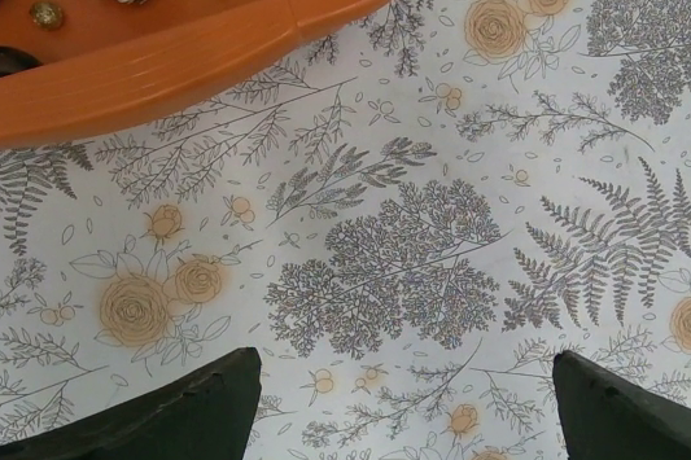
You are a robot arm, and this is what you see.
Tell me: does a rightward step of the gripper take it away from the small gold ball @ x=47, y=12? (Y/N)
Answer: Y
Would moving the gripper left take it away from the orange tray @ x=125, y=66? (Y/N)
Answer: N
